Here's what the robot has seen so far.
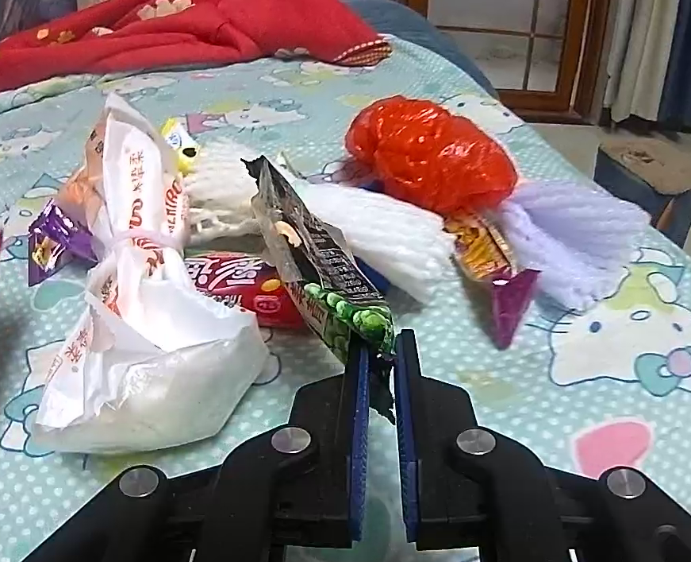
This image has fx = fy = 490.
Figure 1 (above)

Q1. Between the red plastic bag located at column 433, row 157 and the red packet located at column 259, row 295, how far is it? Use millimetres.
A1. About 106mm

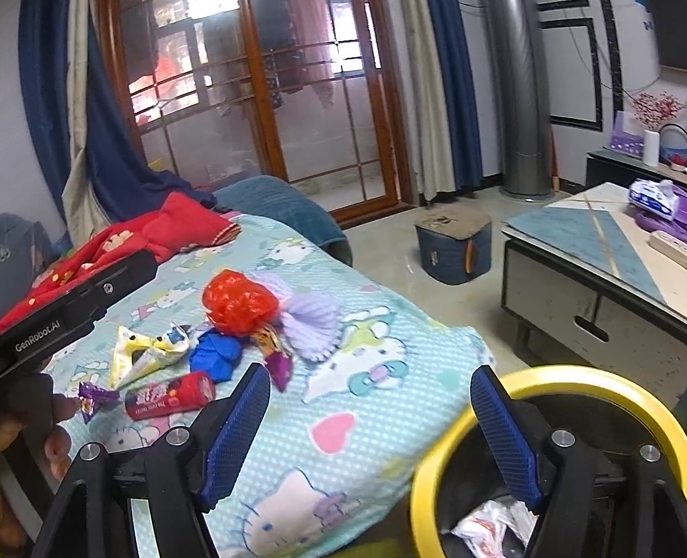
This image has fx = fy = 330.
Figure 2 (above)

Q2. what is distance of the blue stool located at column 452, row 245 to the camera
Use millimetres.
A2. About 1255mm

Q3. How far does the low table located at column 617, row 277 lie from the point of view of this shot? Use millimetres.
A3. About 504mm

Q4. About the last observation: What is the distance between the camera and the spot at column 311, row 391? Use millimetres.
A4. About 266mm

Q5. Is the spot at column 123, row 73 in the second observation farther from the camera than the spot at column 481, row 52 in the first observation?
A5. Nope

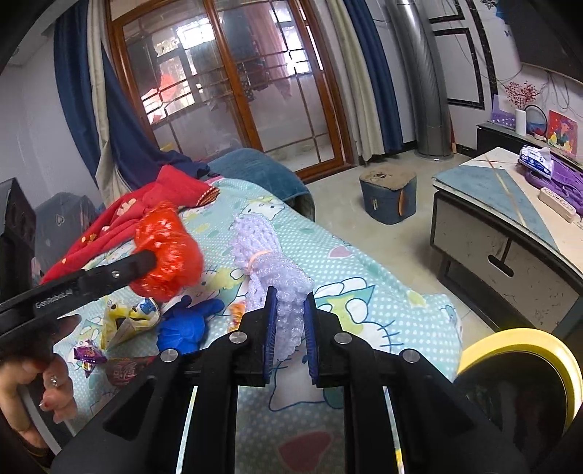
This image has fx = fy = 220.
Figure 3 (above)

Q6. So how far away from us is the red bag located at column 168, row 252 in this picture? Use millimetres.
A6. About 152mm

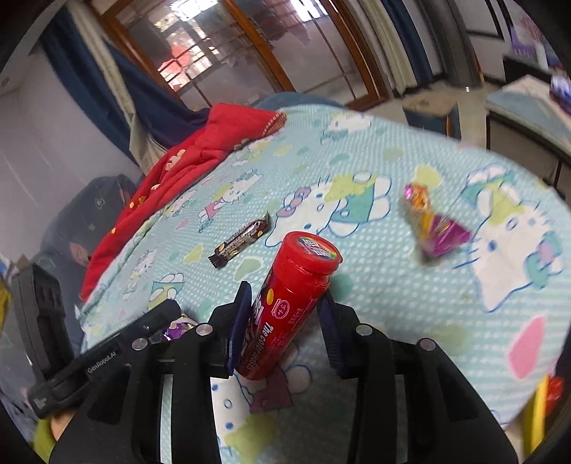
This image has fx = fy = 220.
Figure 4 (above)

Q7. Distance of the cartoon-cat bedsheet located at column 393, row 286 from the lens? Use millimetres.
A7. About 126mm

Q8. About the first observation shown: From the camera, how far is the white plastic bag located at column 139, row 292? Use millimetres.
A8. About 152mm

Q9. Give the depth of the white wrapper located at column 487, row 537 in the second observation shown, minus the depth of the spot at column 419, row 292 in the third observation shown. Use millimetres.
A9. -474mm

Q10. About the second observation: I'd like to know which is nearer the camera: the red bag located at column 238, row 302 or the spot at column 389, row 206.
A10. The red bag located at column 238, row 302

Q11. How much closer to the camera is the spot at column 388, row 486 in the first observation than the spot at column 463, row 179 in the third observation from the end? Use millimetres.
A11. 1926mm

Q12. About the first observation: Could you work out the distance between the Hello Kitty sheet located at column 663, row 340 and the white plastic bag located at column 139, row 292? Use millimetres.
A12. About 222mm

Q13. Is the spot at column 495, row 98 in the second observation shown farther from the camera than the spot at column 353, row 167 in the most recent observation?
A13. Yep

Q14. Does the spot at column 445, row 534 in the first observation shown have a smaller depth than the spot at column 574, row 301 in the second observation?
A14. Yep

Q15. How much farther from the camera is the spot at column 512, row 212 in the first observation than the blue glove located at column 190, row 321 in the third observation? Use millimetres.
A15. 64mm

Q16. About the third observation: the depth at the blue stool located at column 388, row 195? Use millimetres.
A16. About 1058mm

